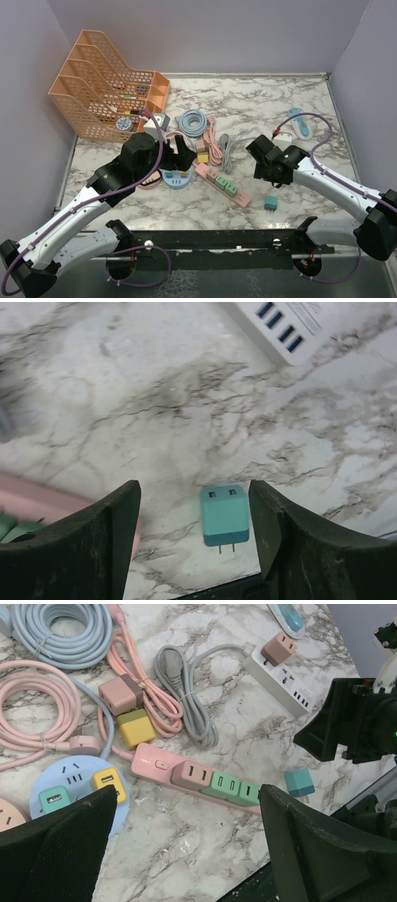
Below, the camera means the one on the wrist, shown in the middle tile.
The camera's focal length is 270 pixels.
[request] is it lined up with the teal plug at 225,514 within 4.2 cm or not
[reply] No
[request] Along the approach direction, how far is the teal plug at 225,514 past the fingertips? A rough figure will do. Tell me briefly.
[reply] 2 cm more.
